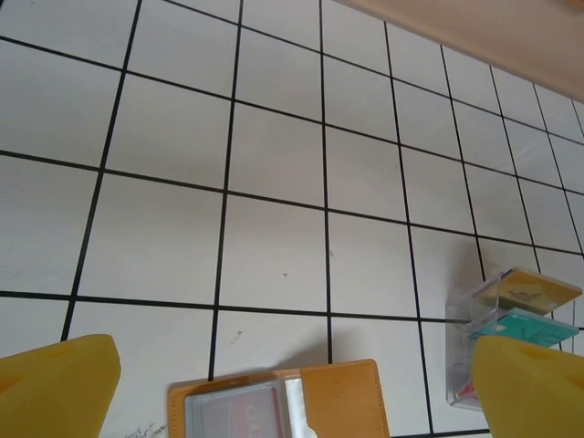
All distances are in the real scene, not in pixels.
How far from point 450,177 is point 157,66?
348 mm

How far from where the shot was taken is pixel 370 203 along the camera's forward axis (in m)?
0.377

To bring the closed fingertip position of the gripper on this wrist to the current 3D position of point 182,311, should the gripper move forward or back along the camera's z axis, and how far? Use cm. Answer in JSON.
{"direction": "forward", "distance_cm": 17.8}

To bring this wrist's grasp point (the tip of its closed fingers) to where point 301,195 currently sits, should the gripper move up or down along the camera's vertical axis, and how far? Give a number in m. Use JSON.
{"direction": "up", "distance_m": 0.059}

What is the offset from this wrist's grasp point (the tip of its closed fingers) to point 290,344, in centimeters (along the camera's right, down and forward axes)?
(-0.1, 6.7, 20.1)

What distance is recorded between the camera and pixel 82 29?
0.316 m

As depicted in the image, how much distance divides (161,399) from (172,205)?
144 millimetres

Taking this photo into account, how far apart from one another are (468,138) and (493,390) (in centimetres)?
46.4

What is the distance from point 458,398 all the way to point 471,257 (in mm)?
152

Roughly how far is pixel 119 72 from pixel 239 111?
0.110 metres

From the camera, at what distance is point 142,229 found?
0.280 m

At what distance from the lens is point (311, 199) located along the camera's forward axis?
0.350m

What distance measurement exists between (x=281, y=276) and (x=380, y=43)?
350mm

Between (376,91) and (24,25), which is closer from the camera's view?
(24,25)

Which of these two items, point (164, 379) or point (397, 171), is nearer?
point (164, 379)

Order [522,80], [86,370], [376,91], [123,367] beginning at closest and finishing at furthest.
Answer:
[86,370] → [123,367] → [376,91] → [522,80]

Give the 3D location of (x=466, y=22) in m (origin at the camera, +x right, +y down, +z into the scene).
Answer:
(0.262, -0.295, 0.531)

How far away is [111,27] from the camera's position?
0.328m

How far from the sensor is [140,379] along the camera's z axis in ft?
0.808

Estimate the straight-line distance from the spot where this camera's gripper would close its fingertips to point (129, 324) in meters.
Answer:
0.202

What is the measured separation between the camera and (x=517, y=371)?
0.251 feet

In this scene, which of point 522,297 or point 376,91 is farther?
point 376,91

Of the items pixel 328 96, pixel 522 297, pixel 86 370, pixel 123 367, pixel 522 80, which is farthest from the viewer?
pixel 522 80

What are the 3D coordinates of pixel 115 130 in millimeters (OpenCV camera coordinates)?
(-145, -76, 298)

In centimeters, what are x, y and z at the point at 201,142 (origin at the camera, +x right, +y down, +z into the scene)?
(-8.0, -7.0, 32.4)

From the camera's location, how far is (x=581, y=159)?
0.580 m

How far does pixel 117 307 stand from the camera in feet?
0.839
